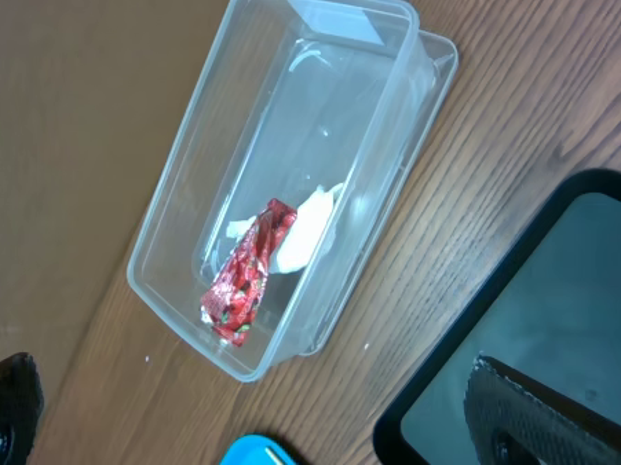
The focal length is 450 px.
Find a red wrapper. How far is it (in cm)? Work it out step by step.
Location: (232, 299)
Edge pixels: (218, 331), (275, 198)
Size in pixels = √((275 - 218)² + (331 - 198)²) = 145 px
True size ≈ 13.2 cm
Depth = focal length × true size / size in pixels = 450 × 13.2 / 145 = 41.0 cm
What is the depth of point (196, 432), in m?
0.51
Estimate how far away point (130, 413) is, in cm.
57.9
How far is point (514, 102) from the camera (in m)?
0.36
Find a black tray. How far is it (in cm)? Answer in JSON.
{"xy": [605, 182], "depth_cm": 31.0}
